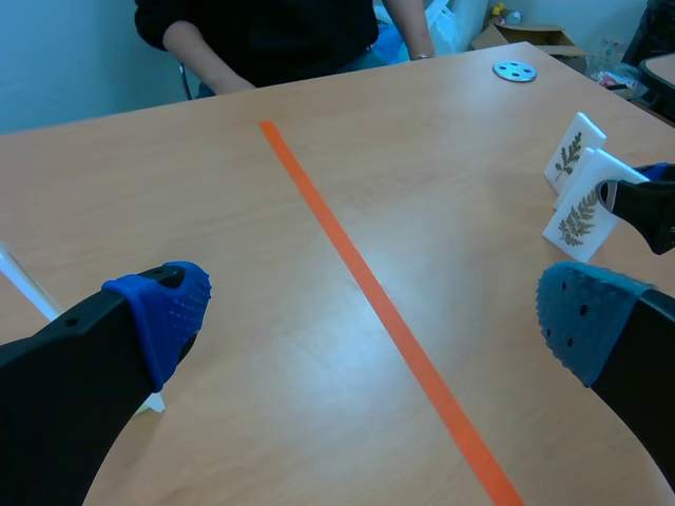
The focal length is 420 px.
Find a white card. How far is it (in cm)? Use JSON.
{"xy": [582, 134], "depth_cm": 46.8}
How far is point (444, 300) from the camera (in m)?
0.400
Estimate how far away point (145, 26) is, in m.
0.781
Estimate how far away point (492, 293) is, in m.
0.408
